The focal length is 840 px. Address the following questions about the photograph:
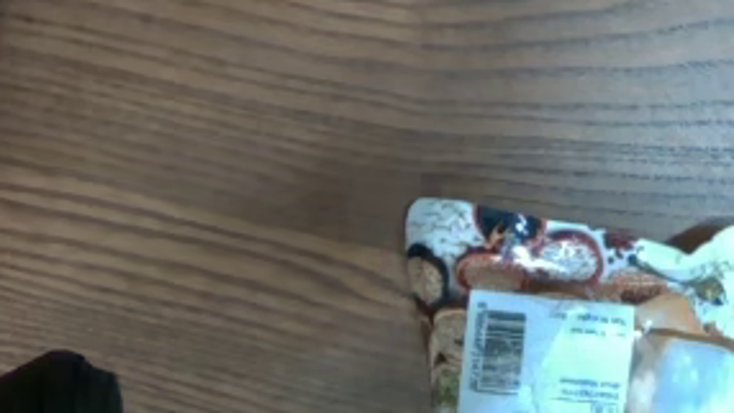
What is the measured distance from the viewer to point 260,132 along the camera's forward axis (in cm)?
29.0

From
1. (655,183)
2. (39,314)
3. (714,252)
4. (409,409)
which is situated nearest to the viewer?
(714,252)

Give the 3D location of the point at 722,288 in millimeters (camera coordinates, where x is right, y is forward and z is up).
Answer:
(106, 240, -25)

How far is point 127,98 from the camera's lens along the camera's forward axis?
0.984ft

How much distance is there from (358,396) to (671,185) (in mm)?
124

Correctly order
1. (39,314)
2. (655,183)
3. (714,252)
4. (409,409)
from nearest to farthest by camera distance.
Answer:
(714,252), (655,183), (409,409), (39,314)

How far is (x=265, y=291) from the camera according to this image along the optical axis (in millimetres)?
293

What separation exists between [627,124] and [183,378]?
0.560 feet

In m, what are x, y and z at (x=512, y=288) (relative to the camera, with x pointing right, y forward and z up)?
(0.044, 0.250, -0.024)

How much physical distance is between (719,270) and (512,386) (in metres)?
0.07

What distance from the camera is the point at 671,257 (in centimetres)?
23.9

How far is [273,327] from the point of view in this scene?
0.961 ft

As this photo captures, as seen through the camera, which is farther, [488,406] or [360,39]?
[360,39]

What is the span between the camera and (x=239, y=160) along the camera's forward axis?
293mm

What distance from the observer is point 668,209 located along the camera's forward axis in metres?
0.26

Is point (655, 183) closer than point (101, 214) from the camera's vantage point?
Yes

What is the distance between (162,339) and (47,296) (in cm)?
4.3

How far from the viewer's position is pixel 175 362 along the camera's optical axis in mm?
301

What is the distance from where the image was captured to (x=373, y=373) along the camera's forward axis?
0.29 metres

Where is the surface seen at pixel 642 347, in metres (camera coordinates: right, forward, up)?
(0.081, 0.242, -0.042)

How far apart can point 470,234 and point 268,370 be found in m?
0.09

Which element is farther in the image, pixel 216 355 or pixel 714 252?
pixel 216 355

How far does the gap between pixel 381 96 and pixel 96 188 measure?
0.338ft
